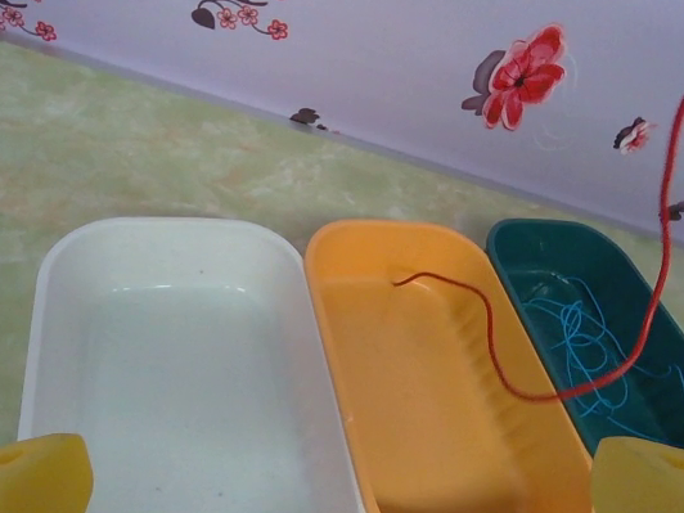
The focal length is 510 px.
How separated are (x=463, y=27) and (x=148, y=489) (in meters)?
0.48

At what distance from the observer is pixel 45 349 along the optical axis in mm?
263

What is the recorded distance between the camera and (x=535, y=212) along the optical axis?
592 mm

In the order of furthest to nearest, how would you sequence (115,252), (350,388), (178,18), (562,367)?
1. (178,18)
2. (562,367)
3. (350,388)
4. (115,252)

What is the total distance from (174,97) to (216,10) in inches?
3.69

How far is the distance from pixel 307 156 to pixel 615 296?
1.081 feet

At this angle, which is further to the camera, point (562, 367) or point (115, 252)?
point (562, 367)

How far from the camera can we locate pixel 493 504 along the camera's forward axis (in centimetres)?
34.4

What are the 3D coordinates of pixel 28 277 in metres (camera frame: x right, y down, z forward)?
(-0.219, 0.014, 0.348)

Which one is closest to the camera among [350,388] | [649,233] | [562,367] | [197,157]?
[350,388]

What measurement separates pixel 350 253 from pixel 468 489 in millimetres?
192

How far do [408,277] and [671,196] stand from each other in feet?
1.36

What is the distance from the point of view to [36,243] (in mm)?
366

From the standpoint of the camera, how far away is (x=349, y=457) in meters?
0.27

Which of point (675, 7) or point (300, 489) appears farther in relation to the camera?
point (675, 7)

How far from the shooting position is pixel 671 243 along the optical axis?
679 mm

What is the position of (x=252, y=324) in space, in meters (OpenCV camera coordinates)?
(-0.067, 0.051, 0.375)

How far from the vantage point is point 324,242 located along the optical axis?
37.2 cm

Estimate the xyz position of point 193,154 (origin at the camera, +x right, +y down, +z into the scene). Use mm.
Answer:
(-139, -95, 475)

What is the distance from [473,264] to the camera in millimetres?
418

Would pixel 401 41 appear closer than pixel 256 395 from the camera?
No

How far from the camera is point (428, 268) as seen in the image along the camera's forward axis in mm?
438

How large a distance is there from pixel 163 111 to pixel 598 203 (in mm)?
530
